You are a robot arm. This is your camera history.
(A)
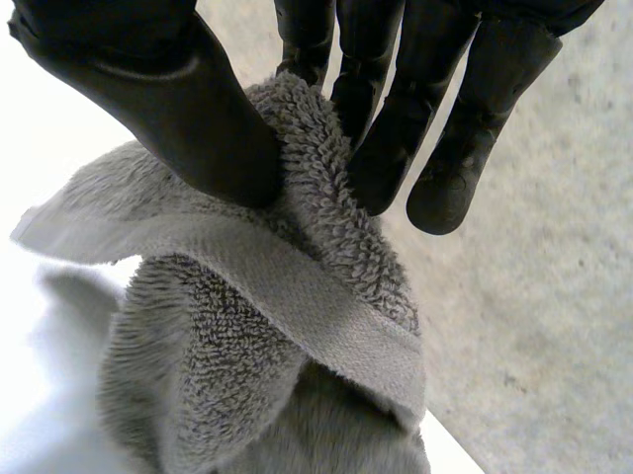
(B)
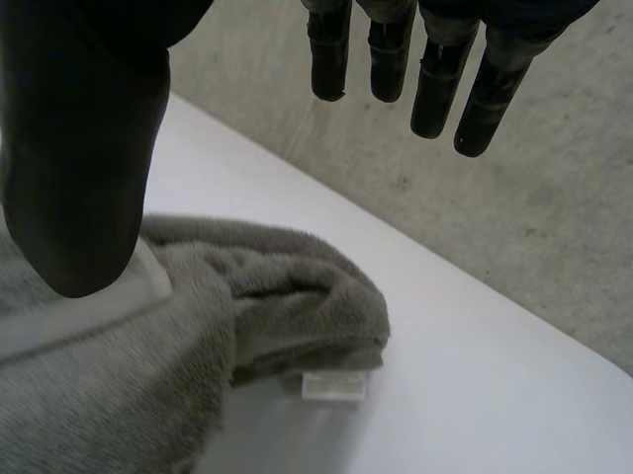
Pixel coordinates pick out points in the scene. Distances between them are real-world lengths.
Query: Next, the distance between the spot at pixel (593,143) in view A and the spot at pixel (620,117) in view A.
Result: Roughly 1.4 inches in a straight line.
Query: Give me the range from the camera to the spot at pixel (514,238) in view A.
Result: Roughly 18.5 inches.
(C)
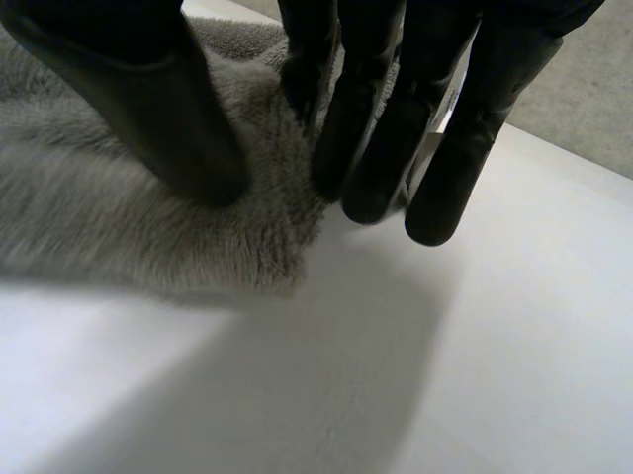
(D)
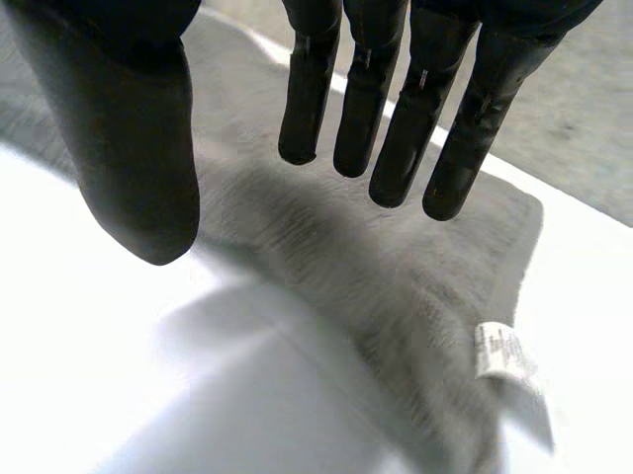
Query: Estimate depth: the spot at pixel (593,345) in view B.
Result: Roughly 22.7 inches from the viewpoint.
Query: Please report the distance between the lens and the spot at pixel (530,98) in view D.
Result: It's 21.5 inches away.
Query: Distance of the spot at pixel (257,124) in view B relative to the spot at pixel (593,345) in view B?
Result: ~25.9 inches
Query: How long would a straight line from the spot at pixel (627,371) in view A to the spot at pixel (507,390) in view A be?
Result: ~5.0 inches
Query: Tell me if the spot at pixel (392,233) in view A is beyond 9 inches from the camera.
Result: Yes
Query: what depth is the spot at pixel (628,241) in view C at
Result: The depth is 12.5 inches.
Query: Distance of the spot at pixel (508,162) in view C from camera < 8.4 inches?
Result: No
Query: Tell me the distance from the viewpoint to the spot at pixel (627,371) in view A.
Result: About 17.0 inches.
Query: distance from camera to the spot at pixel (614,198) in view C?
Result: Estimated at 16.5 inches.
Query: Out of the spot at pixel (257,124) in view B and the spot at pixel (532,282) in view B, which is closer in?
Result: The closer one is the spot at pixel (532,282) in view B.
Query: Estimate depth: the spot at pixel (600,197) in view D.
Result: The spot at pixel (600,197) in view D sits about 20.8 inches away.
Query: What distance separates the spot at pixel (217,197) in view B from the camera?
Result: 18.8 inches from the camera.
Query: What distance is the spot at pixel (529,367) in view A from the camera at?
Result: Depth: 18.5 inches.
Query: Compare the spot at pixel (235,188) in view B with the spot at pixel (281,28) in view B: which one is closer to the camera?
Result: Closer: the spot at pixel (235,188) in view B
